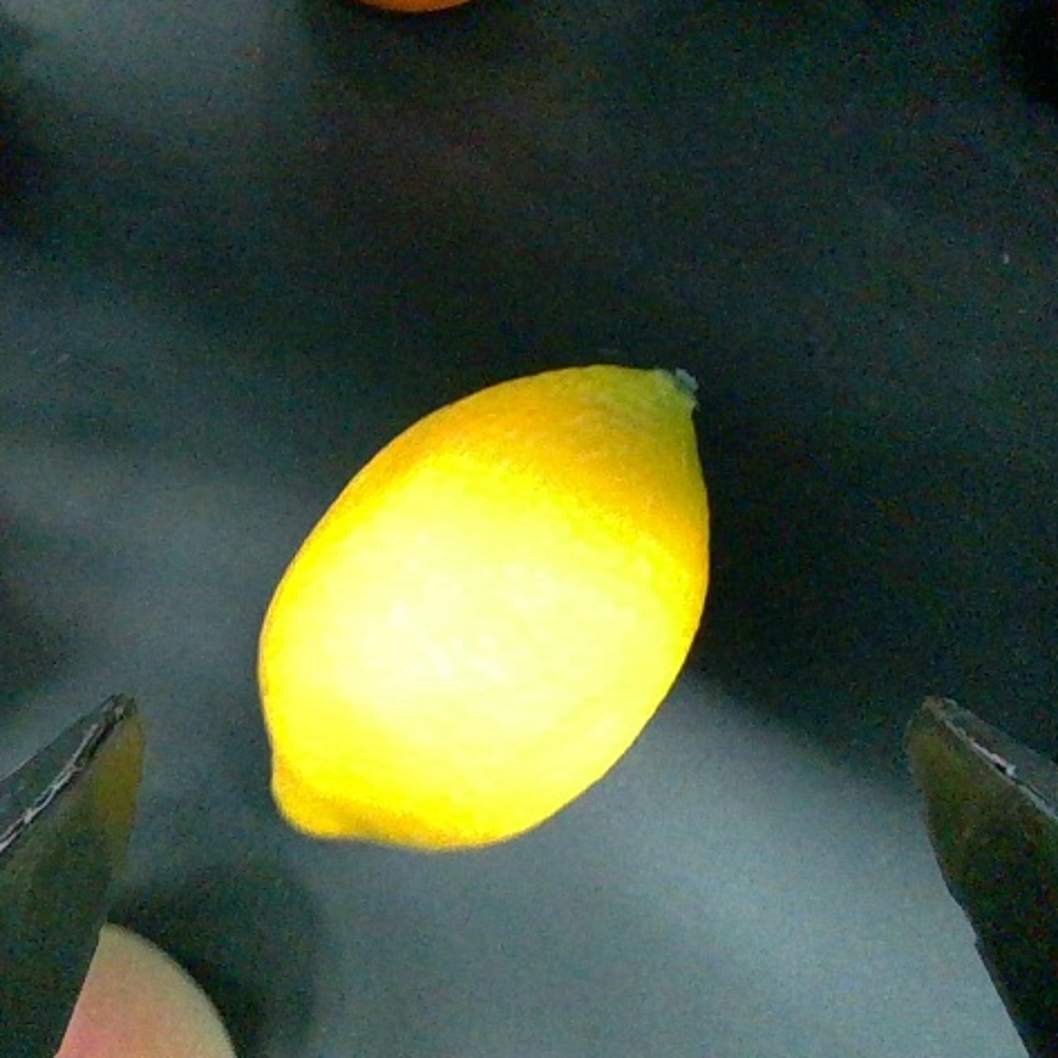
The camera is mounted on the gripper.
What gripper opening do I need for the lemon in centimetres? 6.9
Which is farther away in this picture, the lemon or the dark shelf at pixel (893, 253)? dark shelf
